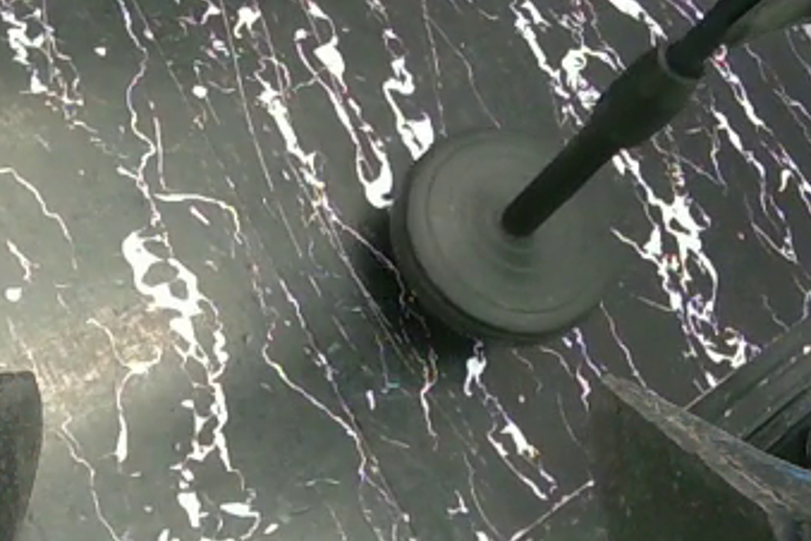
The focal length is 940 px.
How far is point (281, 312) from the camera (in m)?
0.426
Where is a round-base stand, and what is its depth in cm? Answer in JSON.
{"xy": [498, 288], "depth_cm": 41.2}
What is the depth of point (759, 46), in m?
0.674
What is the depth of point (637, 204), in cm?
55.8
